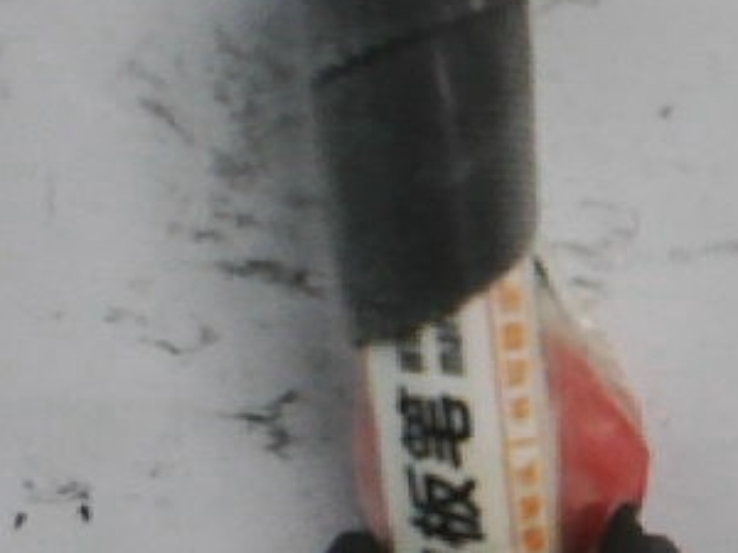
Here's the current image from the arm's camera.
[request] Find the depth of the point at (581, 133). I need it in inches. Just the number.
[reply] 4.7
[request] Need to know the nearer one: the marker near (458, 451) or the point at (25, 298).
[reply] marker near (458, 451)
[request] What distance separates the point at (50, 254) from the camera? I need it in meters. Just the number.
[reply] 0.128
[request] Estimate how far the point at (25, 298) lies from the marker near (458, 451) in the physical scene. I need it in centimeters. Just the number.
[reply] 5.1
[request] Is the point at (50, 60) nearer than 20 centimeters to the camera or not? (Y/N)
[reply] Y
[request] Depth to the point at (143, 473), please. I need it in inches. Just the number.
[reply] 5.2
